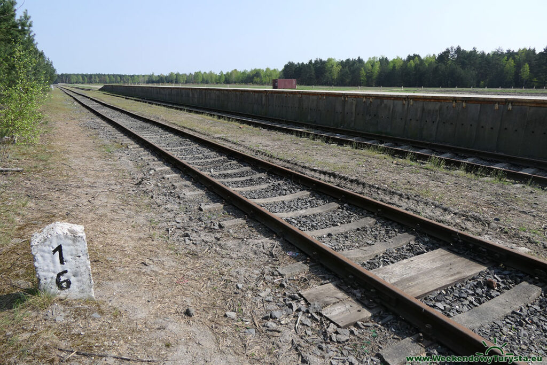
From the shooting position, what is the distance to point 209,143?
11875 mm

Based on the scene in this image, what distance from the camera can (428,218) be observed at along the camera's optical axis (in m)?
5.68

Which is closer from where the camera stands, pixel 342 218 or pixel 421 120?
pixel 342 218

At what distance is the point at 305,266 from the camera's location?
4.21 m

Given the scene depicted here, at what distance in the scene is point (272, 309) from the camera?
137 inches

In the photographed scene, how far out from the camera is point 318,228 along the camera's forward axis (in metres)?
5.31

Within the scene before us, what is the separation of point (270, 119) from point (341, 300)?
17484 millimetres

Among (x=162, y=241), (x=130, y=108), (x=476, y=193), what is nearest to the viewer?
(x=162, y=241)

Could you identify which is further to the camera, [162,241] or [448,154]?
[448,154]

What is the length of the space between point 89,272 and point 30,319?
0.57 m

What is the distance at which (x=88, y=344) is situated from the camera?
283 centimetres

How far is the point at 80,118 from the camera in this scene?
71.4 ft

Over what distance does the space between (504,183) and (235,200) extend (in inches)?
235

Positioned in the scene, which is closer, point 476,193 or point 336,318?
point 336,318

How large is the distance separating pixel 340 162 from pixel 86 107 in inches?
1077

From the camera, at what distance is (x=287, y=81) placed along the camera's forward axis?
71.2 meters

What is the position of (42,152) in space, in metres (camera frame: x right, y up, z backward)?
(-6.78, 0.89, -10.59)

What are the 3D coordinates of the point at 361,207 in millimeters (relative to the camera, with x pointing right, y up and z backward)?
(1489, -416, -6113)

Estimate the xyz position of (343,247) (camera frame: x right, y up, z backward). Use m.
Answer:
(0.92, -0.84, -4.71)

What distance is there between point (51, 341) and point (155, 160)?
7623 mm

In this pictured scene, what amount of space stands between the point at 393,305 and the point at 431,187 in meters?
4.80

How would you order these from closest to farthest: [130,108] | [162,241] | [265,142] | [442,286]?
[442,286] < [162,241] < [265,142] < [130,108]

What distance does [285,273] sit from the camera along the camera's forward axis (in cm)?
408
